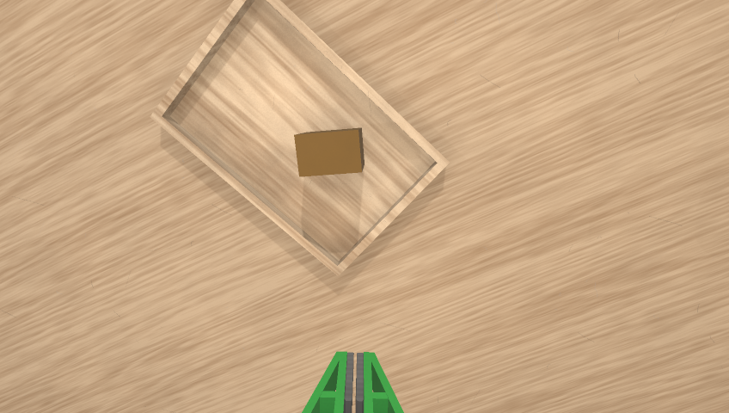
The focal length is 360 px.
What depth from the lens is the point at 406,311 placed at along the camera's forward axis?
285 millimetres

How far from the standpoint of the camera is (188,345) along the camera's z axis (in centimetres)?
30.1

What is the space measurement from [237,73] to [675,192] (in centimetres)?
31.5

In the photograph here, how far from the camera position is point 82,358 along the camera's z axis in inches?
12.16

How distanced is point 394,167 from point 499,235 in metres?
0.094

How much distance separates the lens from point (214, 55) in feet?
0.792

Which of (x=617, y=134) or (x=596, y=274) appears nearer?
(x=617, y=134)

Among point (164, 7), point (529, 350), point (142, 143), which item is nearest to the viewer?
point (164, 7)

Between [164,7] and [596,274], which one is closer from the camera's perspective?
[164,7]

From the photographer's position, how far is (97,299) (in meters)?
0.294

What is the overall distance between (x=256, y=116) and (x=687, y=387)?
0.397m

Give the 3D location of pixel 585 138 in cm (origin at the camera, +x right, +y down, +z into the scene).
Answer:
(15.2, -4.6, 24.7)

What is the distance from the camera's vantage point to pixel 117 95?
0.254m

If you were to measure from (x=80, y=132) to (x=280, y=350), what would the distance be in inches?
8.79

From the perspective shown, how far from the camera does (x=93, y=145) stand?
0.863 feet

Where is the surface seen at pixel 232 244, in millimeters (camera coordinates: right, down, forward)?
(-102, 29, 277)

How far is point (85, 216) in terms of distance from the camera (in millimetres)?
277

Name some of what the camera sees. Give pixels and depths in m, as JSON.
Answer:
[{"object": "tray", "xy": [279, 98], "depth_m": 0.246}, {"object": "block", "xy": [329, 152], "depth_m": 0.215}]
